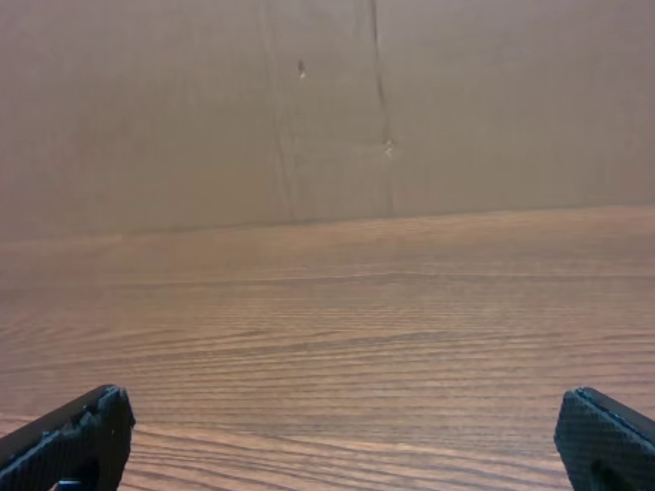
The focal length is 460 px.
### How far away from the viewer does point (50, 293) sit?
0.609m.

### How far is the back wall seen at (532, 89) to point (67, 388)?
0.583m.

### Would you say point (67, 388) or the back wall seen at (532, 89) is farther from the camera?
The back wall seen at (532, 89).

### distance camera point (200, 217)
0.721m.

